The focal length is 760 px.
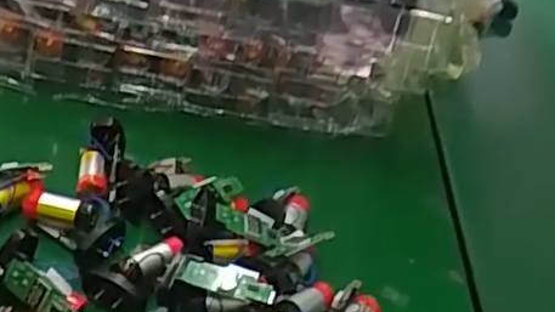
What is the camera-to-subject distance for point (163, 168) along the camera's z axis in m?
0.423

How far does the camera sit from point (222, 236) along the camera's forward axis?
392mm

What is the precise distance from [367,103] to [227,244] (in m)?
0.166

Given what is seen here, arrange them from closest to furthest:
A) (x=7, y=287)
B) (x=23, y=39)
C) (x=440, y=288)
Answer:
(x=7, y=287) < (x=440, y=288) < (x=23, y=39)

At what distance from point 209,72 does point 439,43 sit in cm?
14.2

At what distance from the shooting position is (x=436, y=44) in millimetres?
476

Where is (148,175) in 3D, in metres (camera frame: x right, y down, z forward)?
(-0.070, 0.011, 0.411)

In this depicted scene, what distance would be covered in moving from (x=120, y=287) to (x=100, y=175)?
0.281 feet

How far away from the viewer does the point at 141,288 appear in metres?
0.352

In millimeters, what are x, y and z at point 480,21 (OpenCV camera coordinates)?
(174, -117, 675)

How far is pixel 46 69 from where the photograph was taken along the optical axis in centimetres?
49.1

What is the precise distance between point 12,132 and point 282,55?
19.1cm

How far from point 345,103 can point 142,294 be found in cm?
21.6

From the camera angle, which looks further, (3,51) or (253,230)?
(3,51)

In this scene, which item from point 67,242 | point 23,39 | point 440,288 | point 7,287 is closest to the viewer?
point 7,287

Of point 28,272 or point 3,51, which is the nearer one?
point 28,272

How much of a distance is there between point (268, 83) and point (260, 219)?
0.122 metres

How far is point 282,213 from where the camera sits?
405 millimetres

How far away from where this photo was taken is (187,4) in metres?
0.460

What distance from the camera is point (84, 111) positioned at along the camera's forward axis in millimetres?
505

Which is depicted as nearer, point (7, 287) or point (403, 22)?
point (7, 287)

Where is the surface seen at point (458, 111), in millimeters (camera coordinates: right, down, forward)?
(152, -38, 663)

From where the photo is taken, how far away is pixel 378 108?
0.517m
